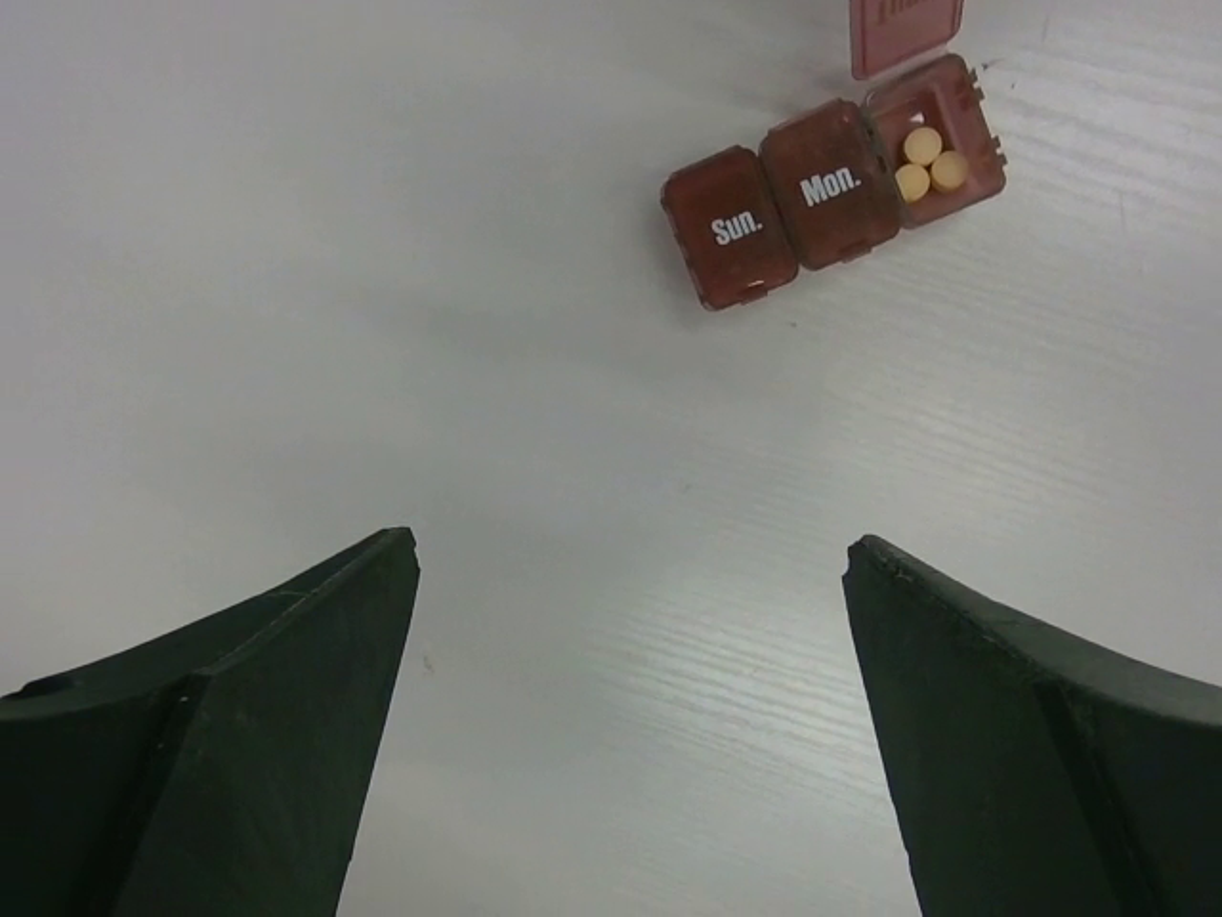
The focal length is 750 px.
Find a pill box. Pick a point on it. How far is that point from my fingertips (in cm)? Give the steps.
Where the fingertips would meet: pixel (625, 556), depth: about 14.9 cm
Pill box: pixel (829, 163), depth: about 19.8 cm
Forward = object depth - fingertip depth = 19.8 - 14.9 = 4.9 cm
Right of the fingertips: about 5.5 cm
Down from the fingertips: about -9.8 cm
Total distance = sqrt(forward^2 + right^2 + down^2) = sqrt(4.9^2 + 5.5^2 + (-9.8)^2) = 12.3 cm
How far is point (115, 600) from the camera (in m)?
0.280
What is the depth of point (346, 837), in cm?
11.7
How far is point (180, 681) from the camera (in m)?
0.078
